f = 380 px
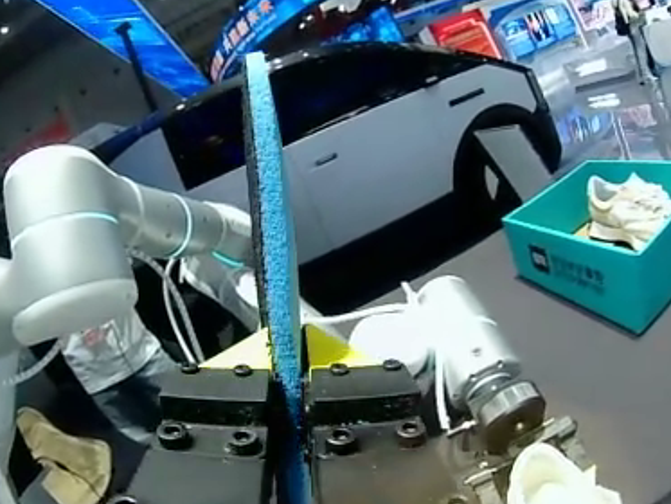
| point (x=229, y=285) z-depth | 64 cm |
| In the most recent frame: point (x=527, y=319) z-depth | 63 cm |
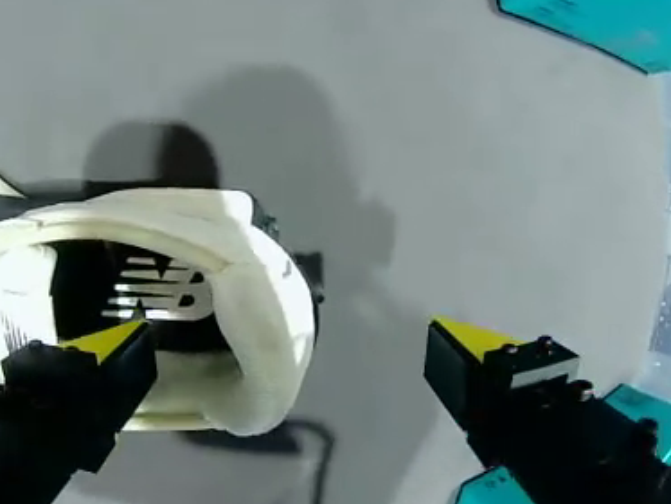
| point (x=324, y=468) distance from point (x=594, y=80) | 40 cm |
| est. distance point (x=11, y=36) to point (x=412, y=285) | 29 cm |
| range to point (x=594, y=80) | 28 cm |
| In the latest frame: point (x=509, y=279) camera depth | 27 cm |
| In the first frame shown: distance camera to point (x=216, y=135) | 257 cm |
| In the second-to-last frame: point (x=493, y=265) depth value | 88 cm |
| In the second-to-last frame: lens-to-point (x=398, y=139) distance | 263 cm |
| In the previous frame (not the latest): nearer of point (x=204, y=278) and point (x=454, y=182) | Point (x=204, y=278) |
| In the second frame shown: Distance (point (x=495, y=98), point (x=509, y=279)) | 13 cm |
